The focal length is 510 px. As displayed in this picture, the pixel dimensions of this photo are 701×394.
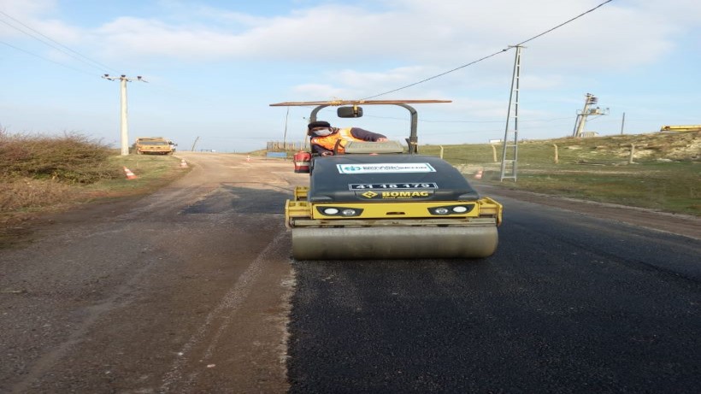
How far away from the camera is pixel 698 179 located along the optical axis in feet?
67.3

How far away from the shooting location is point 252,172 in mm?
25812

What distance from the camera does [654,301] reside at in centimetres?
468

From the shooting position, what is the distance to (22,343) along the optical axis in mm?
3703

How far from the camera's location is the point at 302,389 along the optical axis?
3.00m

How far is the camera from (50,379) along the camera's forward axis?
312 cm

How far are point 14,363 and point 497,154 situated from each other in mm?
48065

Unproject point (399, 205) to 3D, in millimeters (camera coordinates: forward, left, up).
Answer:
(5738, -554, -96)

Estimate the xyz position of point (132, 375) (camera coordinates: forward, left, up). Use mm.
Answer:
(3199, 1367, -1122)

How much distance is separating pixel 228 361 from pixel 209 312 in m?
1.13

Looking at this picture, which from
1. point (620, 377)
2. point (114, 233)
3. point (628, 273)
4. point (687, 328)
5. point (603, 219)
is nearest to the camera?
point (620, 377)

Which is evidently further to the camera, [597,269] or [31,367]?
[597,269]

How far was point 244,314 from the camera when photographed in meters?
4.38

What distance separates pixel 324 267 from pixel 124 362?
9.44 feet

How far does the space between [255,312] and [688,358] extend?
3.27 m

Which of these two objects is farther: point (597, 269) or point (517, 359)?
point (597, 269)

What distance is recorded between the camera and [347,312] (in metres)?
4.39

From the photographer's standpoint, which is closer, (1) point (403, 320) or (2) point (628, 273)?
(1) point (403, 320)

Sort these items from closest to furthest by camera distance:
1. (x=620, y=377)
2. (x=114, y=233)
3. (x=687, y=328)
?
(x=620, y=377) → (x=687, y=328) → (x=114, y=233)

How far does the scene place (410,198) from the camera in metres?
5.78

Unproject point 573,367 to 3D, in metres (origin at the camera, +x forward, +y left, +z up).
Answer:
(3.30, -1.44, -1.10)

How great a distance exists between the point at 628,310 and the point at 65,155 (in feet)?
57.9

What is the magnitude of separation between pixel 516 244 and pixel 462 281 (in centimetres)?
233
